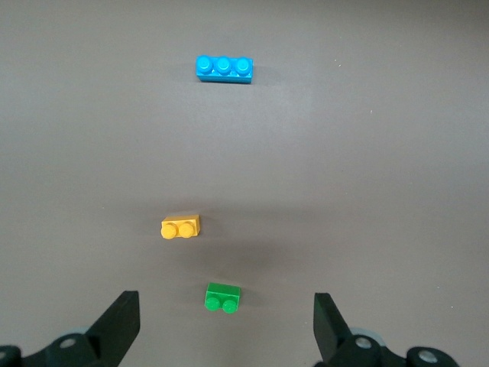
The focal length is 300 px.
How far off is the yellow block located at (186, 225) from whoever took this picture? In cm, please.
52.5 centimeters.
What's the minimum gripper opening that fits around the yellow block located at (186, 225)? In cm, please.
3.8 centimeters.
